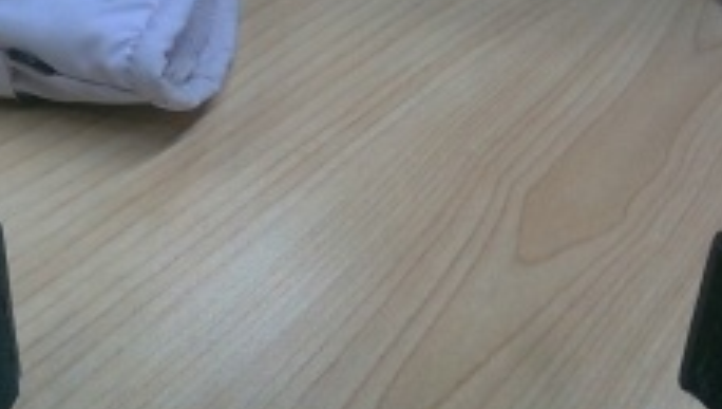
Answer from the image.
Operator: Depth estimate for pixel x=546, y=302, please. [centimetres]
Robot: 15.8 centimetres
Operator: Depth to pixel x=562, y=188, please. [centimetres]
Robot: 18.6 centimetres
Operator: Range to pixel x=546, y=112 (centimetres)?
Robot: 20.9 centimetres
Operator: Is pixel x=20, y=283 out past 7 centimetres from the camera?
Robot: yes
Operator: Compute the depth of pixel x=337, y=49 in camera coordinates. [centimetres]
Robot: 21.9 centimetres
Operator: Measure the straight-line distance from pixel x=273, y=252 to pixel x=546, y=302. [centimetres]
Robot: 6.2 centimetres
